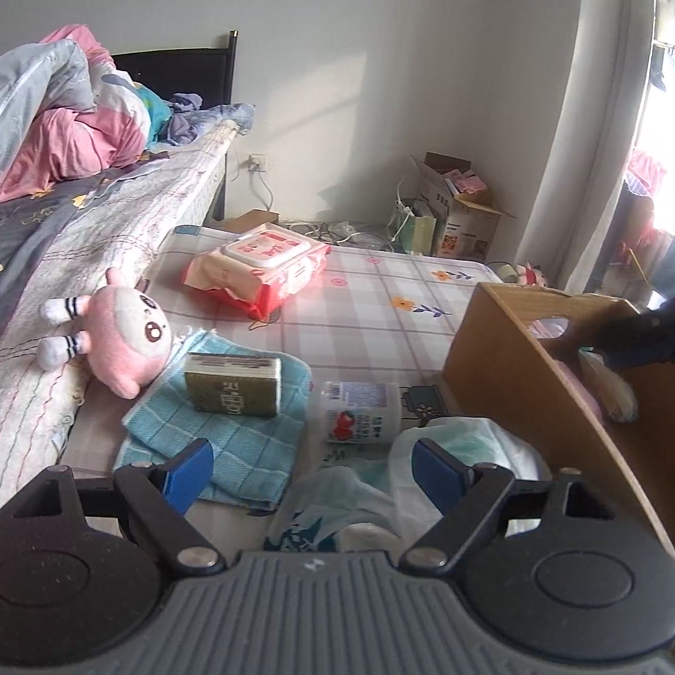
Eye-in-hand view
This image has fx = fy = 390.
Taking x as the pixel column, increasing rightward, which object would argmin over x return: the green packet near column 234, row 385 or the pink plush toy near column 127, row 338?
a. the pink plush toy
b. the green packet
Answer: a
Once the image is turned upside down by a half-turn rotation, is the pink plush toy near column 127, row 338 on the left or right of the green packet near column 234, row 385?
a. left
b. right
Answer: b
